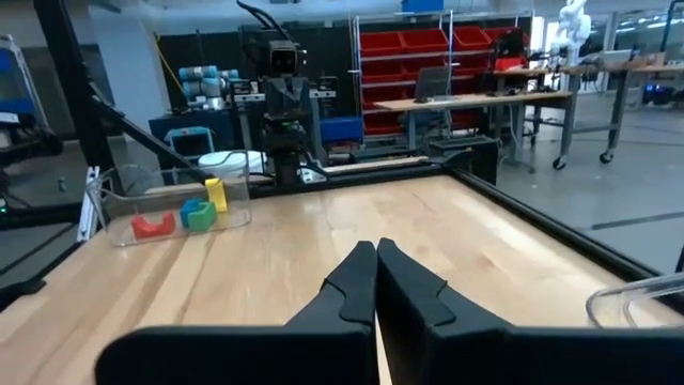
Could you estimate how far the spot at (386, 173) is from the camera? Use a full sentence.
The spot at (386, 173) sits 79 centimeters from the camera.
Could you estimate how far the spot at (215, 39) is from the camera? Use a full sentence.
The spot at (215, 39) sits 409 centimeters from the camera.
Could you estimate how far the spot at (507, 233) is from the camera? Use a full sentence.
The spot at (507, 233) sits 51 centimeters from the camera.
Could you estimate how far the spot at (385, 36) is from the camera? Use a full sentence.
The spot at (385, 36) sits 372 centimeters from the camera.
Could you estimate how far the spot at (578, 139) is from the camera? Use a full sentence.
The spot at (578, 139) sits 423 centimeters from the camera.
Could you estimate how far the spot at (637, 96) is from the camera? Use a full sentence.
The spot at (637, 96) sits 488 centimeters from the camera.
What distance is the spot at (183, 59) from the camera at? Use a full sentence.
Seen from the camera, the spot at (183, 59) lies at a depth of 413 centimeters.
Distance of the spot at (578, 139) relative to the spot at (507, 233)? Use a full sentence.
The segment joining the spot at (507, 233) and the spot at (578, 139) has a length of 461 centimeters.
